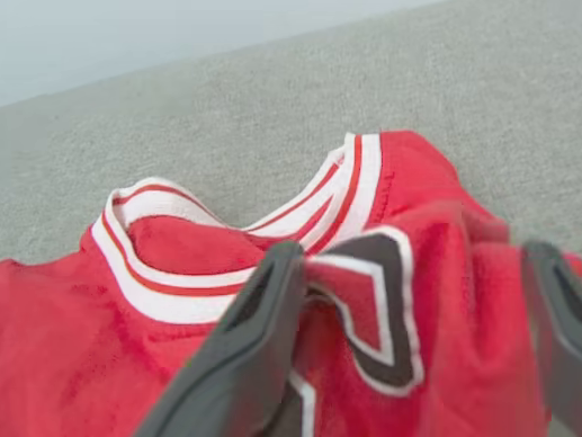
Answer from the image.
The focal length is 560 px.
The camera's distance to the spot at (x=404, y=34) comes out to 0.37 meters.
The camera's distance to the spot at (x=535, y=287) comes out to 0.09 meters.
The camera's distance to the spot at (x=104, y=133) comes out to 0.38 meters.
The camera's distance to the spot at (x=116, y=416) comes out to 0.19 meters.
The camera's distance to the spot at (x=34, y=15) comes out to 0.62 meters.
